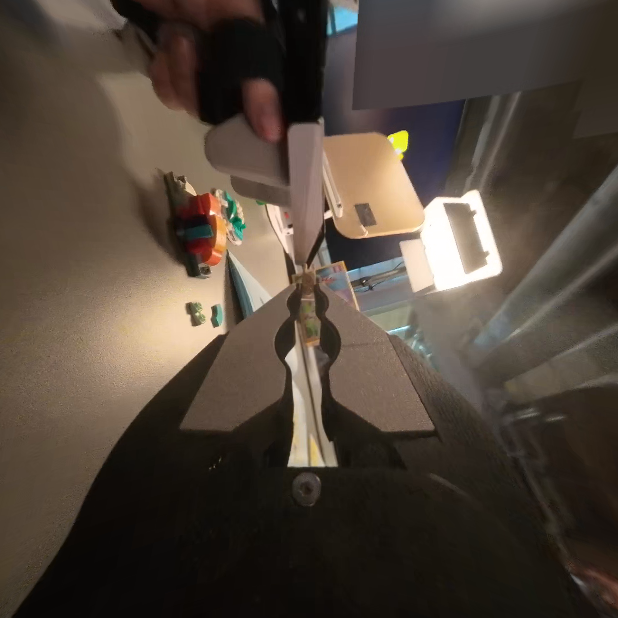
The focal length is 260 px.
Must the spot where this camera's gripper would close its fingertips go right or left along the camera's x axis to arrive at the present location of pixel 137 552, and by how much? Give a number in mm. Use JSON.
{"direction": "left", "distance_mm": 28}

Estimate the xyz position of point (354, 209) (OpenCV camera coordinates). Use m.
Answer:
(0.114, -0.249, 0.647)

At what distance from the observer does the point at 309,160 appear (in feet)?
0.402

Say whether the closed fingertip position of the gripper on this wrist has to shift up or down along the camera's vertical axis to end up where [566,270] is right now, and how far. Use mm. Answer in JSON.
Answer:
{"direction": "up", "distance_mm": 312}

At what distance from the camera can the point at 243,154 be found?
130 millimetres

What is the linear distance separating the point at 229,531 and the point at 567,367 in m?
3.590

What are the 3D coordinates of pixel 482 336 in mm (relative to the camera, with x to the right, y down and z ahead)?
(2534, 401, 3776)

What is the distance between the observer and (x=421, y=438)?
0.063 metres

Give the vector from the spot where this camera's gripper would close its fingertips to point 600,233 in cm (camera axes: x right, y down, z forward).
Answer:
(204.6, -51.6, 166.5)

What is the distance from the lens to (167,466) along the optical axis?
2.26 inches

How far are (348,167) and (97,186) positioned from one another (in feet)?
2.241

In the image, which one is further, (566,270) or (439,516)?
(566,270)

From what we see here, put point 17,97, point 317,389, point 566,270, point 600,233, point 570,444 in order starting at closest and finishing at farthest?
1. point 17,97
2. point 317,389
3. point 600,233
4. point 566,270
5. point 570,444

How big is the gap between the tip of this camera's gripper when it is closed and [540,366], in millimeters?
3801

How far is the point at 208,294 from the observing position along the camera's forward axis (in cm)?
20.8

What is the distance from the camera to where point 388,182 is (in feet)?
2.265

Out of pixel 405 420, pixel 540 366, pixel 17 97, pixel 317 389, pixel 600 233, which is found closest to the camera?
pixel 405 420

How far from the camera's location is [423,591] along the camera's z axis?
39mm

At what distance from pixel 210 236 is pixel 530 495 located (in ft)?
19.541

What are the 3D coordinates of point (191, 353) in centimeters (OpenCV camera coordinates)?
(-7.5, 2.8, 16.5)

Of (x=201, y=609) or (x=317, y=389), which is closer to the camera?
(x=201, y=609)

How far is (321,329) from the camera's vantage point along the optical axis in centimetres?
10.7

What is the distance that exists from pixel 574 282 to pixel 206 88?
3.012 meters

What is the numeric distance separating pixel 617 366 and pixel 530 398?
136.0 centimetres

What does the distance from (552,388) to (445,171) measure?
8.752ft

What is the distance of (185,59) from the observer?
4.99 inches

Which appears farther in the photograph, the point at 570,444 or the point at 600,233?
the point at 570,444
